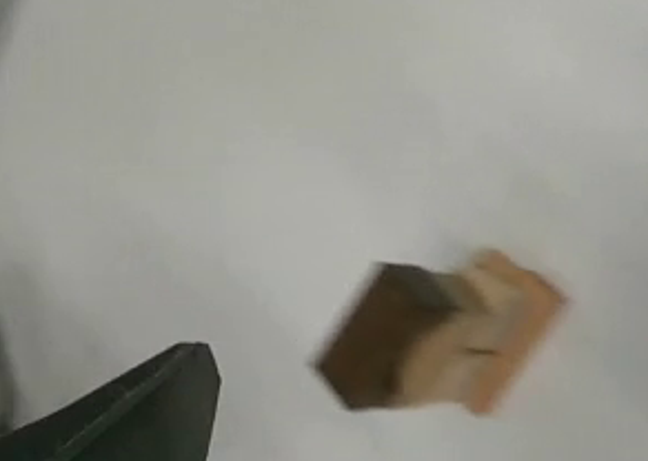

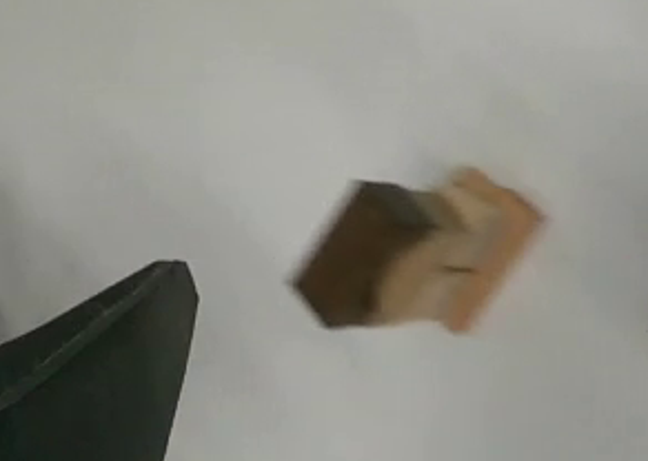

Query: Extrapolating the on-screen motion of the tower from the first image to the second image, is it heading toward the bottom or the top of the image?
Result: the top
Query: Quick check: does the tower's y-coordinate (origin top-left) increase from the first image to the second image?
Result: no
